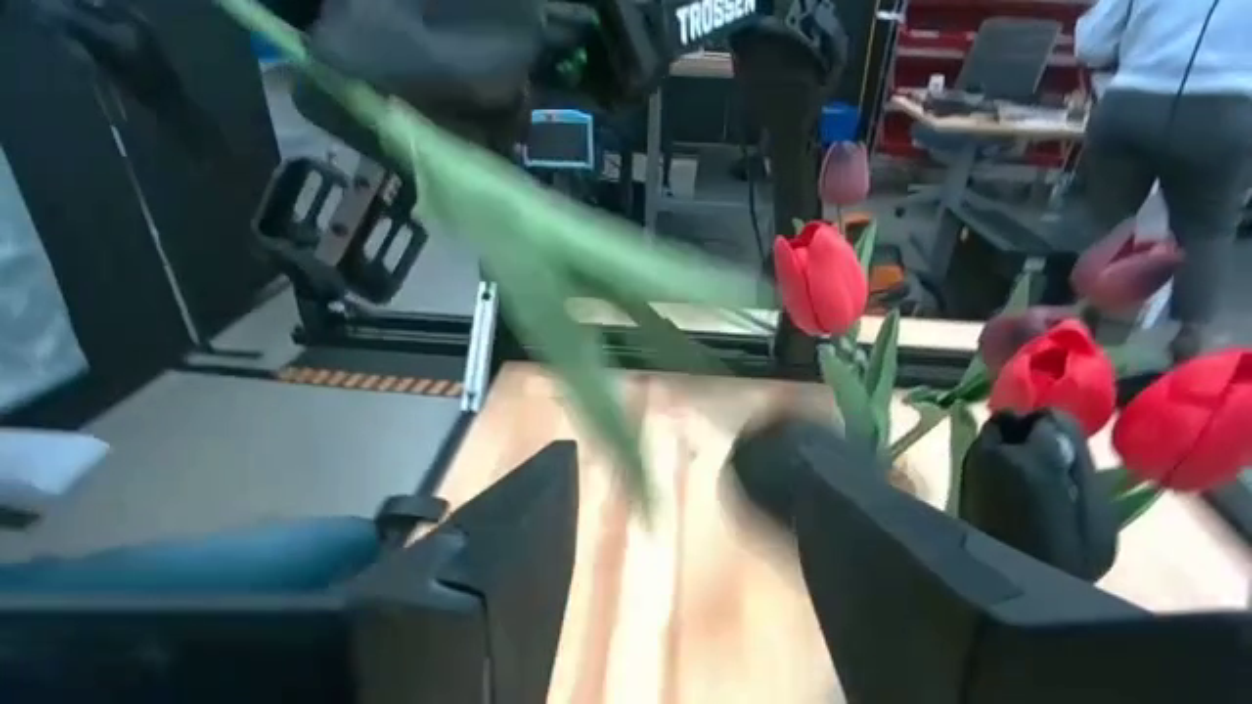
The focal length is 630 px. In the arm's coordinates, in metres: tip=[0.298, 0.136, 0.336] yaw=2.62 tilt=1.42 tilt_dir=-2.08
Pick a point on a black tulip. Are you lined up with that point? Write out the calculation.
Black tulip: at (1037, 501)
Spot straight below the gripper: below the picture
Gap right in the picture ~ 0.083 m
Gap up in the picture ~ 0.025 m
Picture right, in the arm's axes = (cos(yaw), sin(yaw)) = (cos(2.62), sin(2.62)) = (-0.867, 0.498)
Picture up, in the arm's axes = (-sin(yaw), cos(yaw)) = (-0.498, -0.867)
Move = gap right * picture right + gap up * picture up = 0.083 * (-0.867, 0.498) + 0.025 * (-0.498, -0.867) = (-0.084, 0.020) m
Target = tip + move = (0.298, 0.136) + (-0.084, 0.020) = (0.214, 0.156) m
Length of the move = sqrt((-0.084)**2 + 0.020**2) = 0.086 m
Lined up (within 0.02 m)? 0.086 >= 0.02, so no
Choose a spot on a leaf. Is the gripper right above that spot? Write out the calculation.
Leaf: at (842, 378)
Spot straight below the gripper: below the picture
Gap right in the picture ~ 0.080 m
Gap up in the picture ~ 0.153 m
Picture right, in the arm's axes = (cos(yaw), sin(yaw)) = (cos(2.62), sin(2.62)) = (-0.867, 0.498)
Picture up, in the arm's axes = (-sin(yaw), cos(yaw)) = (-0.498, -0.867)
Move = gap right * picture right + gap up * picture up = 0.080 * (-0.867, 0.498) + 0.153 * (-0.498, -0.867) = (-0.146, -0.093) m
Target = tip + move = (0.298, 0.136) + (-0.146, -0.093) = (0.152, 0.043) m
Length of the move = sqrt((-0.146)**2 + (-0.093)**2) = 0.173 m
Lined up (within 0.02 m)? 0.173 >= 0.02, so no
